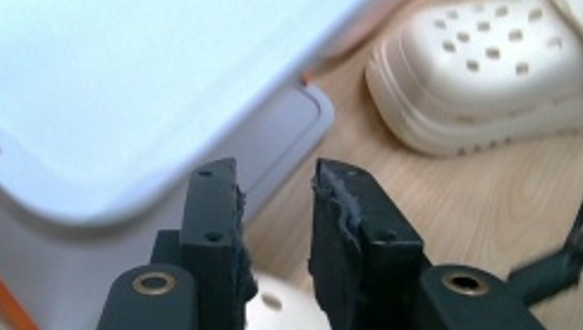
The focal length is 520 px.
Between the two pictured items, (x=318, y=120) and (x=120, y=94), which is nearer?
(x=120, y=94)

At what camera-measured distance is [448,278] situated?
0.075 meters

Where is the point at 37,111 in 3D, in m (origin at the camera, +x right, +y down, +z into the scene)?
(-0.057, -0.012, 0.112)

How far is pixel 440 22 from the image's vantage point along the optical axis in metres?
0.367

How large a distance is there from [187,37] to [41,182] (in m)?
0.057

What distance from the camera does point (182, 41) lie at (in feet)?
0.448

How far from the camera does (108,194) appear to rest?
106 millimetres

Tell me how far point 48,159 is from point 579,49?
0.361 metres

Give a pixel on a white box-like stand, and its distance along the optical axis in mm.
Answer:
[77, 41], 125 mm

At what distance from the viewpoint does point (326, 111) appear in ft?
1.179

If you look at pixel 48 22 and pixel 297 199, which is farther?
pixel 297 199

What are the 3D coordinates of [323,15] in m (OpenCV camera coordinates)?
(0.009, -0.044, 0.158)

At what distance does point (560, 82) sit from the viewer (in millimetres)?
376

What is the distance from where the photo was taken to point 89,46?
0.126m

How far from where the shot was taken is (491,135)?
392 millimetres

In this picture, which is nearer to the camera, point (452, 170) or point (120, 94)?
point (120, 94)

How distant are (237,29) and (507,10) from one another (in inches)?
11.60

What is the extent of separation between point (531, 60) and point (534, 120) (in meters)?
0.060
